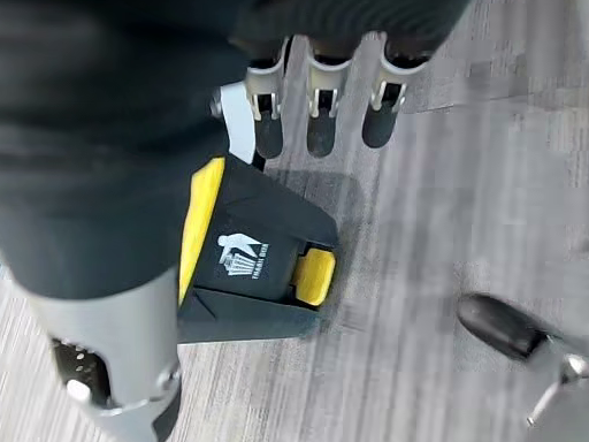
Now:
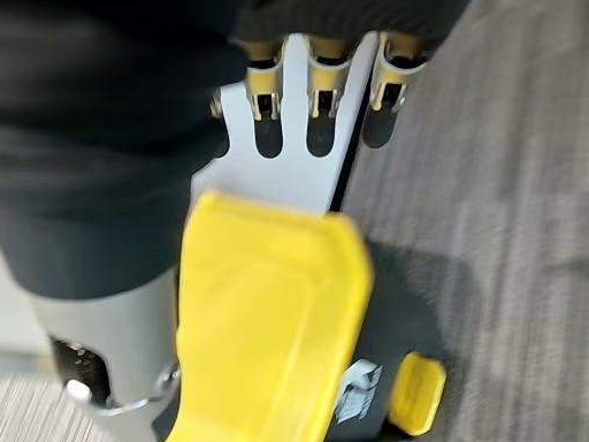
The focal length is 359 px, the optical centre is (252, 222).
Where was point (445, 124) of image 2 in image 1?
hidden
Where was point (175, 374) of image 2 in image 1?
on the gripper
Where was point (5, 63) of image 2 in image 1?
on the gripper
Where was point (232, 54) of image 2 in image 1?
on the gripper
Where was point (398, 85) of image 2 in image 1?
on the gripper
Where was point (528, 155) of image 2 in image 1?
hidden
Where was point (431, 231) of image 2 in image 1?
[334, 155]
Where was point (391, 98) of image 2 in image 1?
on the gripper
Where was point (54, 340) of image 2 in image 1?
on the gripper
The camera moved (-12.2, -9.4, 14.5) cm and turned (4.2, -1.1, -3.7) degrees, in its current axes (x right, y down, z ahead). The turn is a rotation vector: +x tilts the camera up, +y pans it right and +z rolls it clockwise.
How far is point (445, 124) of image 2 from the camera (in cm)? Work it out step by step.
In image 1: hidden, so can't triangulate
Estimated depth ≈ 71.8 cm
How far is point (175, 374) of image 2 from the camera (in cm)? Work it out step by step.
In image 1: it moves with the camera, so can't triangulate
Estimated depth ≈ 8.7 cm
